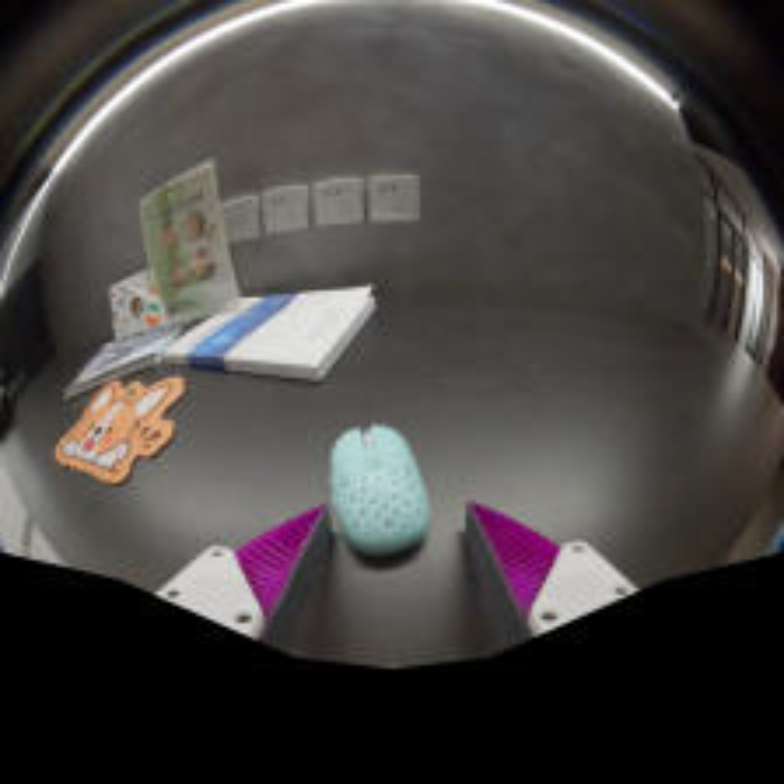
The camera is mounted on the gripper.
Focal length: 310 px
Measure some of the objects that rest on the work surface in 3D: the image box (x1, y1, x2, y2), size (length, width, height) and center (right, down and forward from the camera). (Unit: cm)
1. mint green computer mouse: [329, 424, 430, 556], [9.6, 5.8, 3.4], [-1.1, 6.5, 19.9] cm

